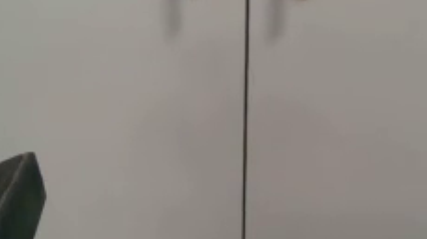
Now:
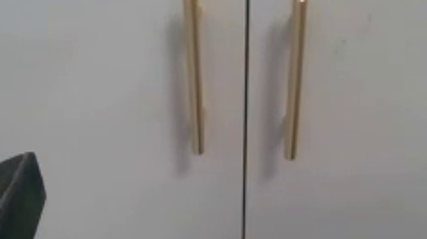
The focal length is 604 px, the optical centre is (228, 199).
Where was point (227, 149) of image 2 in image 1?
out of view
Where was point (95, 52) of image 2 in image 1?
out of view
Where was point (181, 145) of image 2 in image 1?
out of view
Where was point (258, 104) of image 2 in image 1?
out of view
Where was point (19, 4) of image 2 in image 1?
out of view
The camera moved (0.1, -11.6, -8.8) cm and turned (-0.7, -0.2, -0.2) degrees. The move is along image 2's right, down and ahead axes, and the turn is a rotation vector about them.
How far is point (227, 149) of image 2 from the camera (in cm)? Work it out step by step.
Same point in image 1: out of view, so can't triangulate
Estimated depth ≈ 54.9 cm
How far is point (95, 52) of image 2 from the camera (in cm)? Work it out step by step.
Same point in image 1: out of view, so can't triangulate
Estimated depth ≈ 49.2 cm
